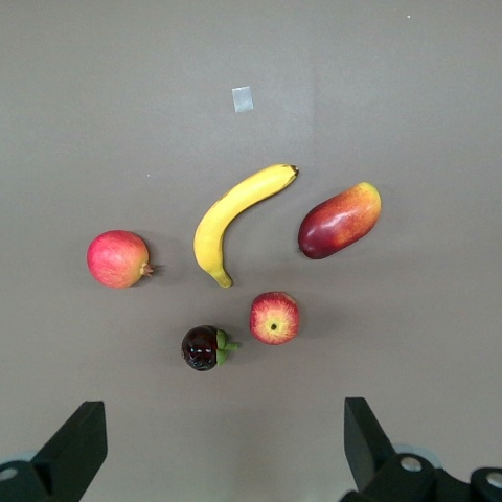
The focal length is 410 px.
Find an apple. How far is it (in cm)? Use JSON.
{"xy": [274, 313], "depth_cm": 52.9}
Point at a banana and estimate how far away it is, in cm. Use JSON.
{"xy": [267, 182], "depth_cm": 52.3}
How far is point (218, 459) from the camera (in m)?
0.653
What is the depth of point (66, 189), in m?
0.569
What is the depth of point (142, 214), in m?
0.570
